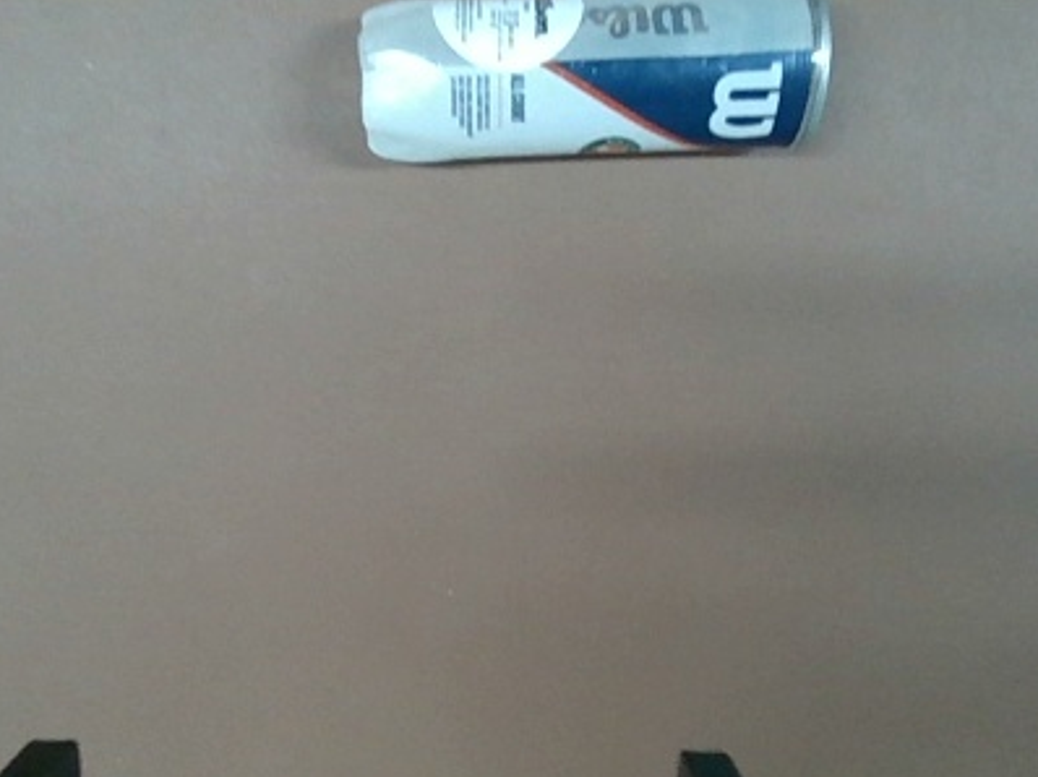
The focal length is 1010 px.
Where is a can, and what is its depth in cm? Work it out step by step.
Pixel: (619, 69)
Opposite edges: (364, 80), (828, 66)
Size in the image = √((828 − 364)² + (80 − 66)²) = 464 px
Physical size ≈ 21.0 cm
Depth = focal length × physical size ÷ size in the image = 1010 × 21.0 ÷ 464 = 45.7 cm
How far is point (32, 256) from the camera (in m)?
0.553
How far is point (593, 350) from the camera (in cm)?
56.1
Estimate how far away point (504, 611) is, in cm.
59.7
